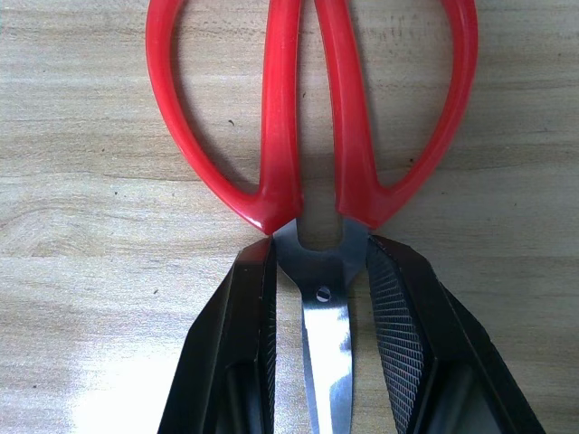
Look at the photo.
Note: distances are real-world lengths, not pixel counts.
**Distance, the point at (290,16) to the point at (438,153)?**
5.5 centimeters.

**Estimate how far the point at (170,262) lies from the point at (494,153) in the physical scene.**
10.2 centimeters.

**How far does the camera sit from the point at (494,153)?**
10.4 centimeters.

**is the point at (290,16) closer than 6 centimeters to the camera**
No.

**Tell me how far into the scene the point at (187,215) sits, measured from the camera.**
10.7 centimeters.

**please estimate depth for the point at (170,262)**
10.8 centimeters.

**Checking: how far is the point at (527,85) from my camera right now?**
10.3 centimeters.

